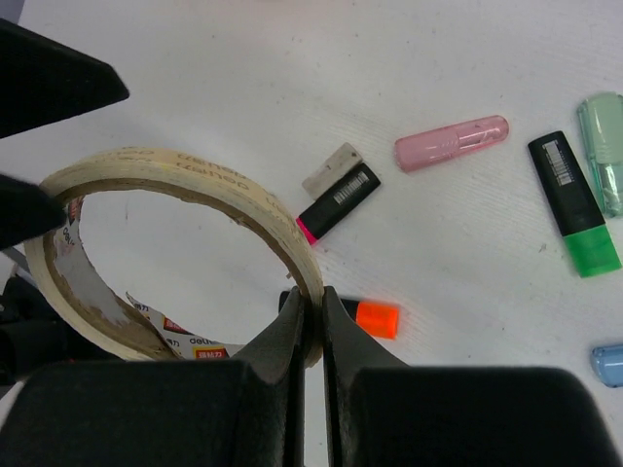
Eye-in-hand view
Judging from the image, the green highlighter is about 10.4 cm long.
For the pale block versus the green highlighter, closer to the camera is the green highlighter.
